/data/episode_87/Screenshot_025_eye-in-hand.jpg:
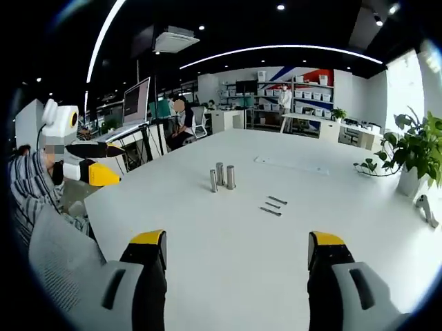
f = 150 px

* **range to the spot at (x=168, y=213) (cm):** 34.0
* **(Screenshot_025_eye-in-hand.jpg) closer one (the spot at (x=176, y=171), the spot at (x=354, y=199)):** spot at (x=354, y=199)
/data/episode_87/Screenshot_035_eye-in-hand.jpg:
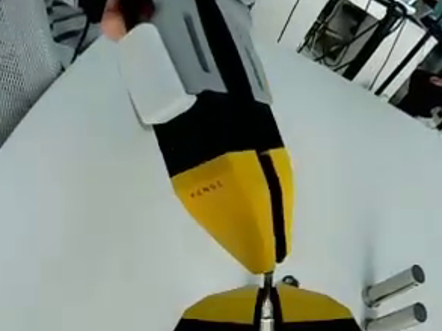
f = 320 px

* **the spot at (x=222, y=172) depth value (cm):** 10.3
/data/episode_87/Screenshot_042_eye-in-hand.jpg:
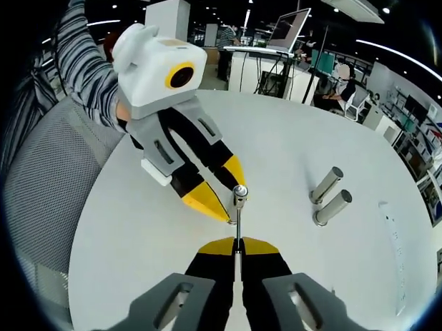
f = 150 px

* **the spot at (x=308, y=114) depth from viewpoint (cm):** 42.0
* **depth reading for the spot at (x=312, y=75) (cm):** 126.2
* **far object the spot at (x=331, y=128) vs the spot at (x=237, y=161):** spot at (x=331, y=128)
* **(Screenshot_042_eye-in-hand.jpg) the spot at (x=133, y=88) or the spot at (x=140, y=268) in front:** spot at (x=133, y=88)
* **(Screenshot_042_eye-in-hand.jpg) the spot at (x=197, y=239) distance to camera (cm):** 15.4
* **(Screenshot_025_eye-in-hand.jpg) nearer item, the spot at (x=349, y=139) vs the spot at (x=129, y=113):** spot at (x=129, y=113)
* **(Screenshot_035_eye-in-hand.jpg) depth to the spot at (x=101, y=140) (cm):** 27.5
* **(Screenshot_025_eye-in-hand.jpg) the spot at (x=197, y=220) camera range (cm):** 31.7
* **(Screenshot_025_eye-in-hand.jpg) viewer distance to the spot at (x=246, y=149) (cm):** 80.9
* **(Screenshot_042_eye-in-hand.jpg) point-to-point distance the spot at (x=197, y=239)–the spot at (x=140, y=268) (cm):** 7.8
